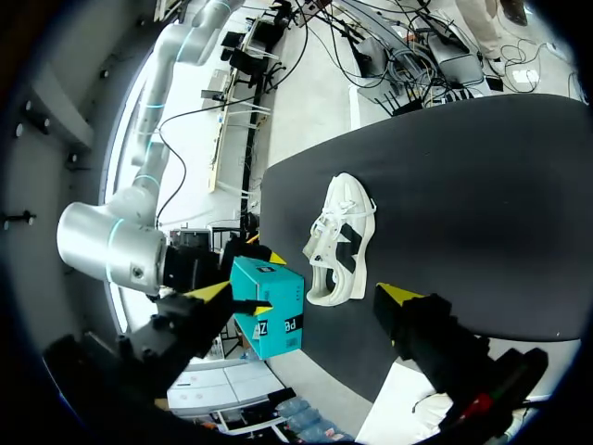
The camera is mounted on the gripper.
Exceeds 50 mm in width: the shoe?
Yep.

I want to know how far the shoe is from the camera.
378 mm.

